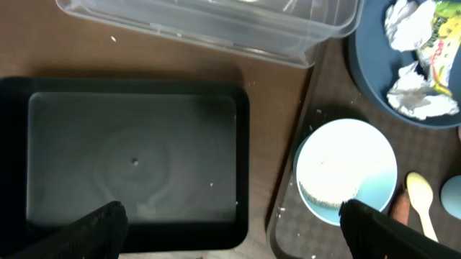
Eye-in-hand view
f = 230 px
Left/right offset of the black tray at pixel <137, 142> with respect to the end effector in cm? Leave out the unit. Use signs: + is right.

-11.5

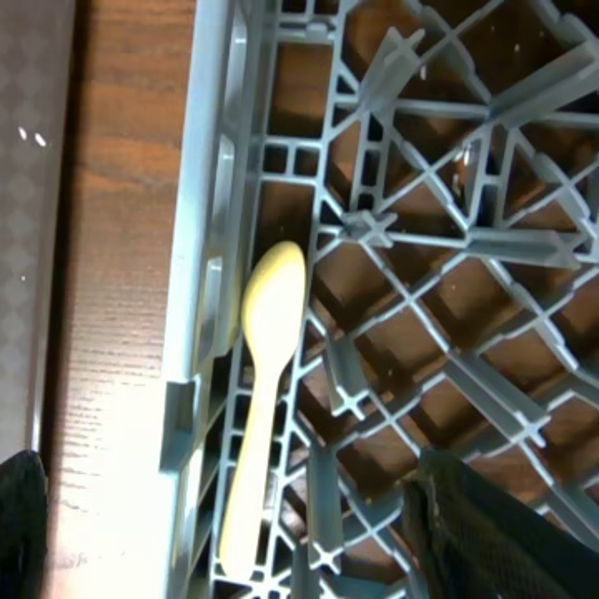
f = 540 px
Left/right offset of the pale yellow spoon at pixel <275, 293> with respect to the end effector in cm? Leave out the unit. Positive means right.

2.2

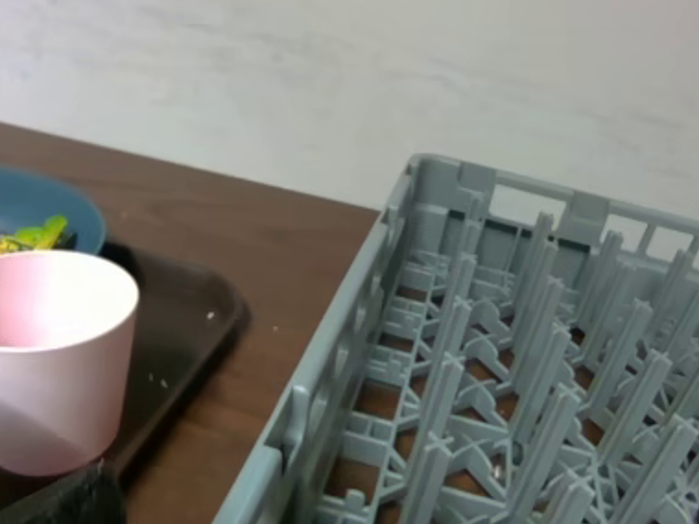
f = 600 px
Left/right offset of the pink cup at pixel <32, 314> with respect to the end effector in cm? Leave out the unit. Count right as positive.

-17.8

